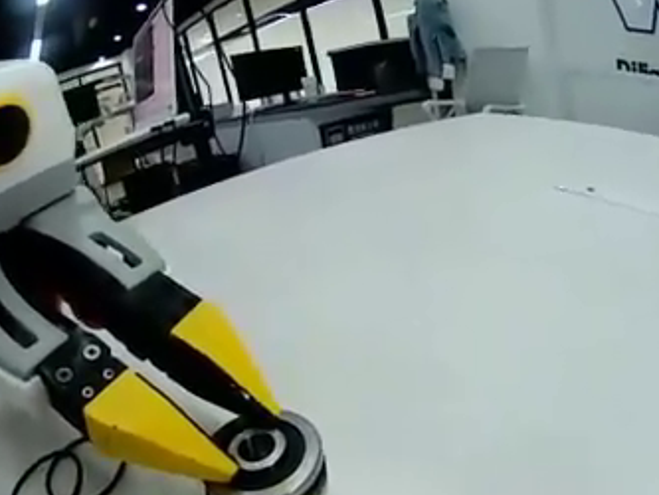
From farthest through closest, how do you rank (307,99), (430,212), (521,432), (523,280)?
1. (307,99)
2. (430,212)
3. (523,280)
4. (521,432)

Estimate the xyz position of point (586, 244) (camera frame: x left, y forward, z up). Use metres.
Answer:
(-0.190, 0.268, 0.010)

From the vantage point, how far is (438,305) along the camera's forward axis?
22.5 cm

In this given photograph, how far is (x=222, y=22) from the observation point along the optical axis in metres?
4.500

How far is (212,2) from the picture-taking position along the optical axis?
4247 mm

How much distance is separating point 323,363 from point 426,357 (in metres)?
0.049

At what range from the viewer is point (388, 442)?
0.464ft

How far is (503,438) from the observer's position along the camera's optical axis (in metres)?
0.133

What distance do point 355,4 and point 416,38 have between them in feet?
5.011

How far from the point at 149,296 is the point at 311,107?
2.100 meters

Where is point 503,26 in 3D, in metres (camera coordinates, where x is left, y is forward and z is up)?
(-0.988, 1.941, 1.235)

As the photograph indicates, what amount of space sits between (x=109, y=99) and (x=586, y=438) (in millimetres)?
4970

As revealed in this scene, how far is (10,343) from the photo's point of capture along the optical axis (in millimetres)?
103

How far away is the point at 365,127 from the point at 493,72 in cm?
81.9

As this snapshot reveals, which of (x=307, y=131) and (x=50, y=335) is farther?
(x=307, y=131)

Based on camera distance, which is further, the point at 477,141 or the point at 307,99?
the point at 307,99

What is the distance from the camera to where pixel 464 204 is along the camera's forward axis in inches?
14.62

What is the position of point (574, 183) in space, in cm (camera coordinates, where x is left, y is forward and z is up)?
(-27.1, 40.3, 8.0)

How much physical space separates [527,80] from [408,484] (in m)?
2.355

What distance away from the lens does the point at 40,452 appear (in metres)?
0.149

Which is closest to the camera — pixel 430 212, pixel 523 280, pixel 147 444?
pixel 147 444

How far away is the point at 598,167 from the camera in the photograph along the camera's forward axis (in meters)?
0.460

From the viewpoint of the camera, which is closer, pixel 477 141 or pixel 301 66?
pixel 477 141
